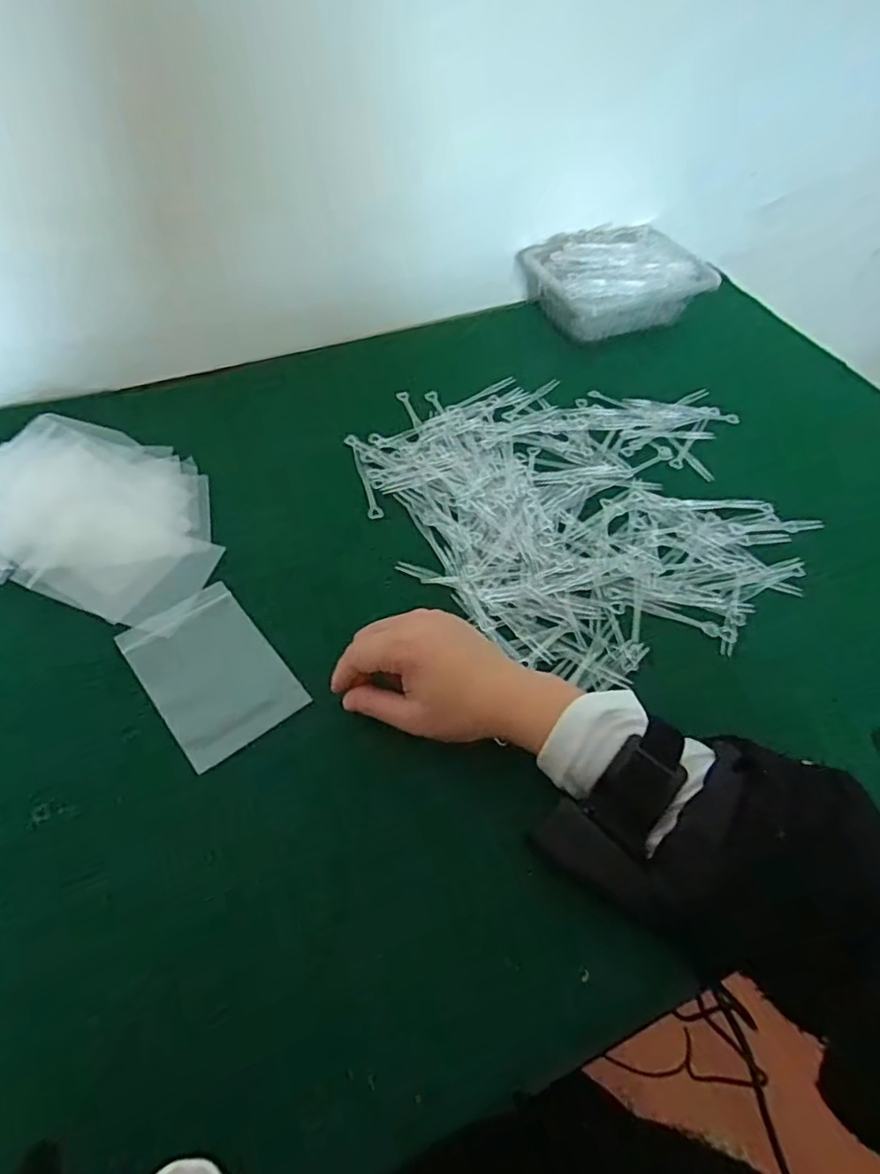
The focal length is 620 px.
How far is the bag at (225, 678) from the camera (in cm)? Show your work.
Endpoints: (172, 607), (256, 739)
True span: about 10.6 cm
Span in pixels = sqrt((256 - 172)^2 + (739 - 607)^2) = 156 px
Distance from the camera = focal length * true span / span in pixels = 620 * 10.6 / 156 = 42.1 cm
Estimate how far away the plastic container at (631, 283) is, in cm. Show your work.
Endpoints: (529, 300), (699, 259)
True span: about 18.9 cm
Span in pixels = sqrt((699 - 529)^2 + (300 - 259)^2) = 175 px
Distance from the camera = focal length * true span / span in pixels = 620 * 18.9 / 175 = 67.0 cm
